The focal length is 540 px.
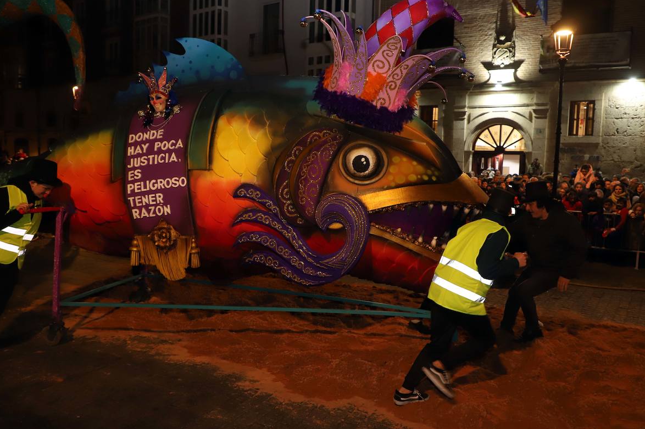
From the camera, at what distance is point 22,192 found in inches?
168

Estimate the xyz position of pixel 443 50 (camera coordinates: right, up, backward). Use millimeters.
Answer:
(1019, 1384, -4551)

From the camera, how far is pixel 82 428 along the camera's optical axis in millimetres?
3283

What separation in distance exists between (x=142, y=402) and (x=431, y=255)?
236 cm

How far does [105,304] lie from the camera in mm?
4877

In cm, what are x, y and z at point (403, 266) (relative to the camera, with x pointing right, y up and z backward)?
(65, -42, -432)

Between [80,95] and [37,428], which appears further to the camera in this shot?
[80,95]

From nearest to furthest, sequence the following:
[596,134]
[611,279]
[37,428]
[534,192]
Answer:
[37,428]
[534,192]
[611,279]
[596,134]

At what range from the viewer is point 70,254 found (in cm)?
836

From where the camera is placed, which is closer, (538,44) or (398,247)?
(398,247)

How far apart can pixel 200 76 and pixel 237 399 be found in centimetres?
303

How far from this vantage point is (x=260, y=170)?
4430 mm

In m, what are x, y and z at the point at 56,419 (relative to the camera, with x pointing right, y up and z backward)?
(-1.66, -1.29, -3.38)

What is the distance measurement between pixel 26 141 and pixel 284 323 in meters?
29.7

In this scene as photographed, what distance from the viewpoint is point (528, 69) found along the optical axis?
17.5m

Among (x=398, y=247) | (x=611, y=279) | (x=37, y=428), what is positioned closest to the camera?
(x=37, y=428)

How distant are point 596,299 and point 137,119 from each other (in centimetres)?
585

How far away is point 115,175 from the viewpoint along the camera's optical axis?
4.85 meters

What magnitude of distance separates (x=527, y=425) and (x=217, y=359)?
2.38 m

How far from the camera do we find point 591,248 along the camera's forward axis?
9192mm

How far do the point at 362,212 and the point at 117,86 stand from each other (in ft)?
79.5

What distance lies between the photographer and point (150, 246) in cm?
478
